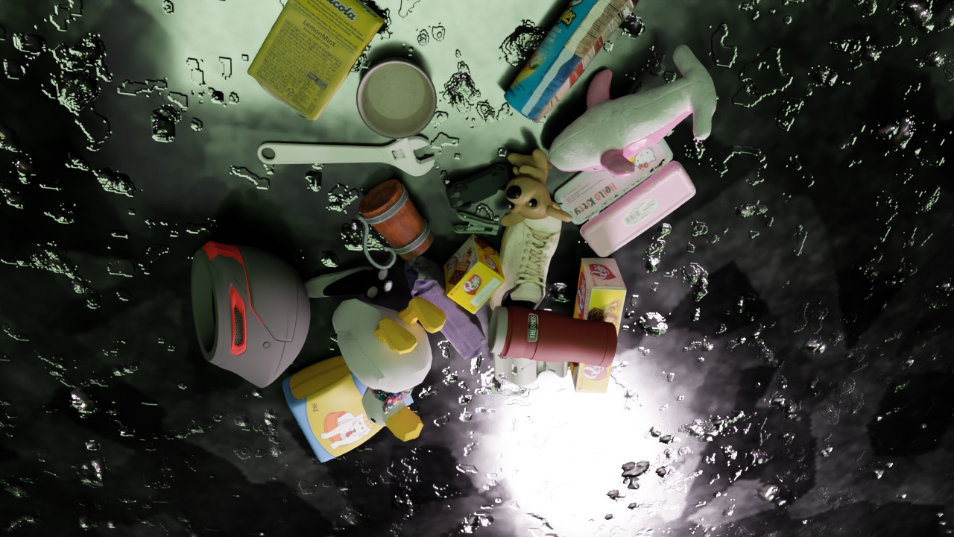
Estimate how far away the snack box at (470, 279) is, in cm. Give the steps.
Edges: (493, 248), (451, 300)
Real size across the view: about 11.2 cm
Apparent size = sqrt((493 - 451)^2 + (300 - 248)^2) = 67 px
Focal length: about 680 px
Distance from the camera = focal length * real size / apparent size = 680 * 11.2 / 67 = 113.7 cm
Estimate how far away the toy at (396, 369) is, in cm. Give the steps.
Edges: (411, 299), (410, 439)
Real size across the view: about 23.5 cm
Apparent size = sqrt((411 - 410)^2 + (439 - 299)^2) = 140 px
Distance from the camera = focal length * real size / apparent size = 680 * 23.5 / 140 = 114.1 cm
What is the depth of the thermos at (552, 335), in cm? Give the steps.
Edges: (489, 329), (616, 343)
Real size across the view: about 21.3 cm
Apparent size = sqrt((616 - 489)^2 + (343 - 329)^2) = 128 px
Distance from the camera = focal length * real size / apparent size = 680 * 21.3 / 128 = 113.2 cm
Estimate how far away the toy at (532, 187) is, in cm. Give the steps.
Edges: (537, 148), (537, 219)
Real size across the view: about 11.2 cm
Apparent size = 219 - 148 = 71 px
Distance from the camera = focal length * real size / apparent size = 680 * 11.2 / 71 = 107.3 cm
